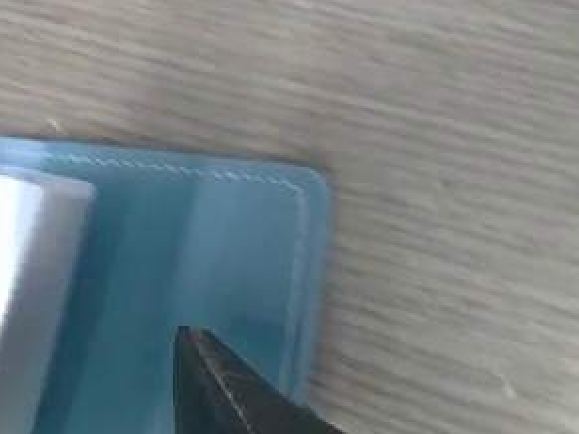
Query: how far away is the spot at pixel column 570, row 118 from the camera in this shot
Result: 174 millimeters.
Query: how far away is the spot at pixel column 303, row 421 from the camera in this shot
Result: 103 millimeters.
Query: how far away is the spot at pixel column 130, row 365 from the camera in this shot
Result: 181 millimeters.
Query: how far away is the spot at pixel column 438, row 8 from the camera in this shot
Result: 174 millimeters.
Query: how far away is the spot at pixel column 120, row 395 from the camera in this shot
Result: 182 millimeters.
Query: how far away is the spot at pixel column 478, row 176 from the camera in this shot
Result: 175 millimeters.
